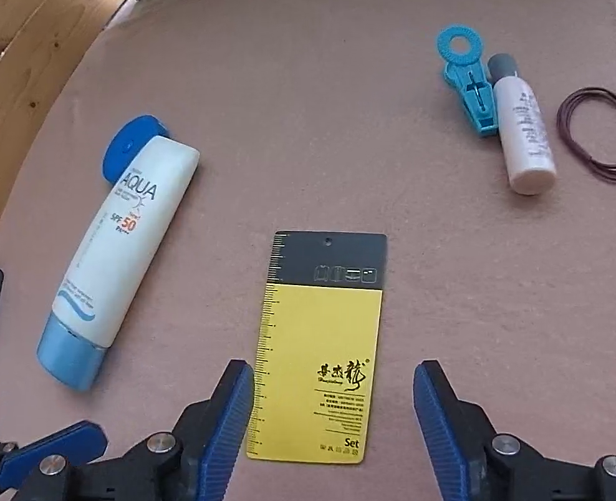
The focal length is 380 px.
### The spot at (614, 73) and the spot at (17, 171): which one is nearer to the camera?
The spot at (614, 73).

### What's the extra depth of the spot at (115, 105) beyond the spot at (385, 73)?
8.4 centimeters.

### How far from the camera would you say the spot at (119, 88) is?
27.9 centimeters.

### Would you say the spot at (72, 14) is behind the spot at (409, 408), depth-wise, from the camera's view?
Yes.

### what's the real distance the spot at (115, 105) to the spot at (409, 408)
29.9 centimeters.

